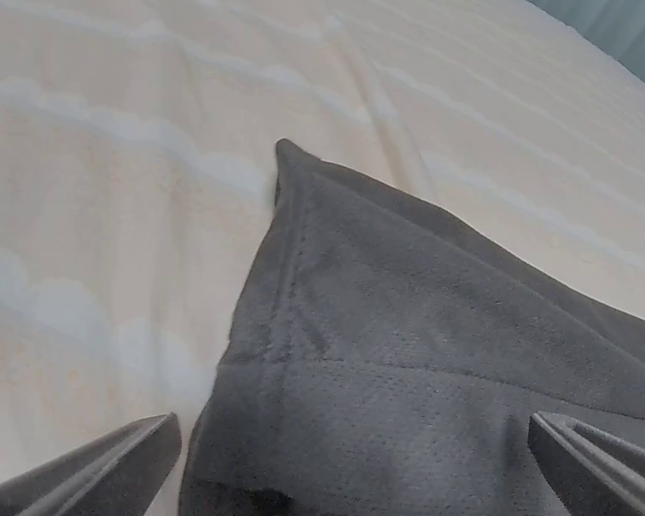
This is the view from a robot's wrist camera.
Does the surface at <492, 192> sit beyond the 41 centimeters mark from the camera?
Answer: No
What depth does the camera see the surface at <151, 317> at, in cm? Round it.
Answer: It's about 11 centimeters away.
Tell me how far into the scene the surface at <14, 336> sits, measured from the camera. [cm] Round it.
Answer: I'd say 9 centimeters.
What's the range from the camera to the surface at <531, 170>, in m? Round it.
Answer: Somewhere near 0.23 meters.
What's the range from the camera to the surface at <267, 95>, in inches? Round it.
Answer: It's roughly 7 inches from the lens.
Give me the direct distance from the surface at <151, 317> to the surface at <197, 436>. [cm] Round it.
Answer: Straight line: 4 centimeters.
